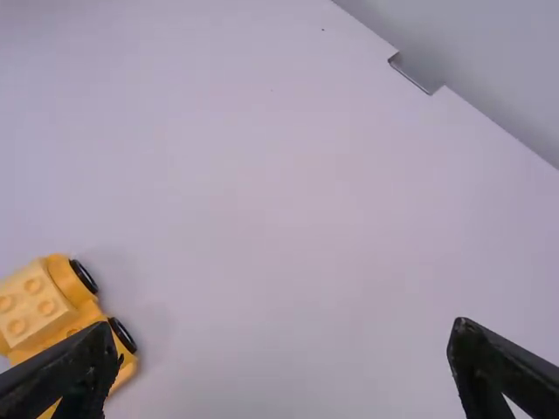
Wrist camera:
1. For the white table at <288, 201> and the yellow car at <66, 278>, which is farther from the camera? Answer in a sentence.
Comparing how far the white table at <288, 201> and the yellow car at <66, 278> are from the camera, the farther is the white table.
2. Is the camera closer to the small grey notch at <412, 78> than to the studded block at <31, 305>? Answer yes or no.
No.
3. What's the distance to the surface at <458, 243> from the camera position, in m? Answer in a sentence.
Seen from the camera, the surface at <458, 243> lies at a depth of 0.294 m.
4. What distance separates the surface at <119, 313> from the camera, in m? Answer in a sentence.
Looking through the camera, the surface at <119, 313> is about 0.230 m away.
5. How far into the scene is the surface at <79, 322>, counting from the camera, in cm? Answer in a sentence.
The surface at <79, 322> lies at roughly 20.4 cm from the camera.
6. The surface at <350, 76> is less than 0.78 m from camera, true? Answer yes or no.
Yes.
